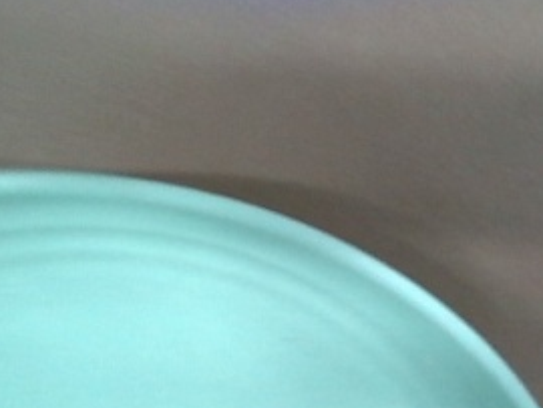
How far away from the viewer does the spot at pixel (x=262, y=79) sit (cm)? 14.8
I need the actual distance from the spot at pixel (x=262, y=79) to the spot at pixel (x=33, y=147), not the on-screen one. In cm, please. 4.3
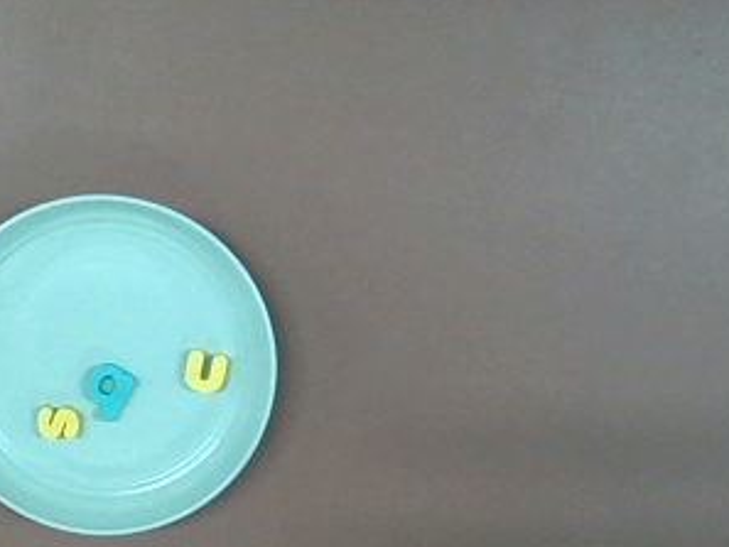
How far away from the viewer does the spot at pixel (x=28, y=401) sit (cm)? 53.6
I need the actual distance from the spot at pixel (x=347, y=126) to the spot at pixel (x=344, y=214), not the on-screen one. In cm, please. 5.0
